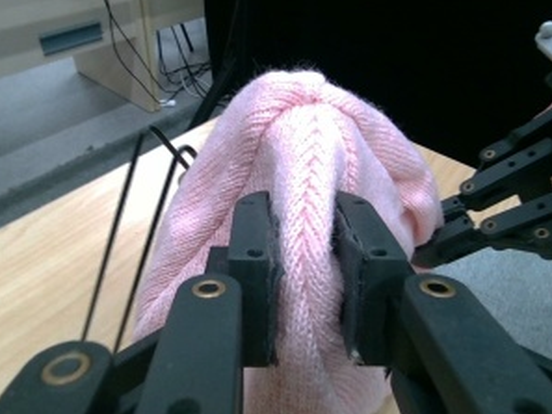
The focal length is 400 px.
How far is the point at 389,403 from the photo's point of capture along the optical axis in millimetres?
287

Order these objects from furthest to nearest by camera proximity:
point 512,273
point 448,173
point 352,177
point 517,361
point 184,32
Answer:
point 184,32, point 448,173, point 512,273, point 352,177, point 517,361

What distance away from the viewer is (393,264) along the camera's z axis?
0.077 m

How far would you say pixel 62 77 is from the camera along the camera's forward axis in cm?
180.0

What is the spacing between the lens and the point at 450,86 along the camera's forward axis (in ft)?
3.920

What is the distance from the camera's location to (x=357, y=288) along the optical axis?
3.14 inches

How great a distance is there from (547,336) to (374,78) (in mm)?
1153

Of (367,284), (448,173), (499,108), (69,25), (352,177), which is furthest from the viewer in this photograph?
(69,25)

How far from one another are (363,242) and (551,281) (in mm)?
385

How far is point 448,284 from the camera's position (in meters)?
0.072

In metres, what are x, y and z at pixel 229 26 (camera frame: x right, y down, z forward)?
(-0.163, -0.631, 1.388)

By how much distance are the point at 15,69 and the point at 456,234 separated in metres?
1.367

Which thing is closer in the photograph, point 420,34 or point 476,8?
point 476,8

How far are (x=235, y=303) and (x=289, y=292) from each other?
2.1 cm

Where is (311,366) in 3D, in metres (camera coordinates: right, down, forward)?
(0.007, 0.033, 0.083)

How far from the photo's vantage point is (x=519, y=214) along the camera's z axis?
0.196 m

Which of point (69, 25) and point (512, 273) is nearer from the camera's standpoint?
point (512, 273)

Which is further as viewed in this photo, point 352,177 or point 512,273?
point 512,273

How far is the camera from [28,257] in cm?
35.2

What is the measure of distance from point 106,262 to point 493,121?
1.161 m

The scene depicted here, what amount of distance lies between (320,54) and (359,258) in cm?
147.8

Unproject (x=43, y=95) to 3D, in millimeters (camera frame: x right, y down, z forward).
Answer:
(-1001, -481, 1671)

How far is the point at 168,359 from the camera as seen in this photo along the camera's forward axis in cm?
5.5
